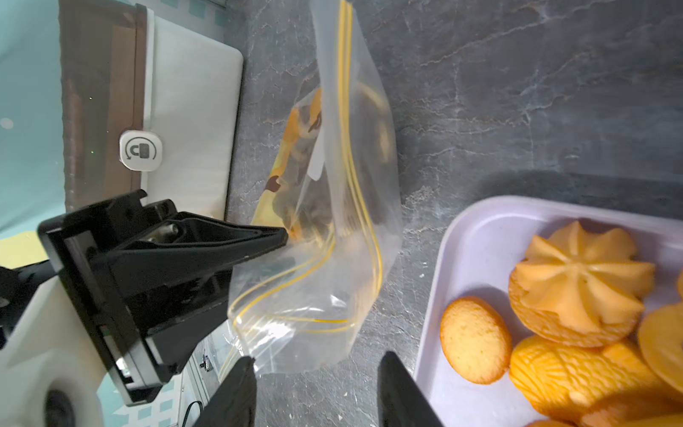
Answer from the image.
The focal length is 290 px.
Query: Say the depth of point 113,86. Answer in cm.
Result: 32.8 cm
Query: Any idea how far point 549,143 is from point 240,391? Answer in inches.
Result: 6.7 in
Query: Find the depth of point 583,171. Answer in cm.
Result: 14.4 cm
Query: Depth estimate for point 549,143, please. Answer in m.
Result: 0.153 m
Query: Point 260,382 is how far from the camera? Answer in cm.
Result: 38.6 cm
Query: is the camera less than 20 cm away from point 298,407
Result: nope
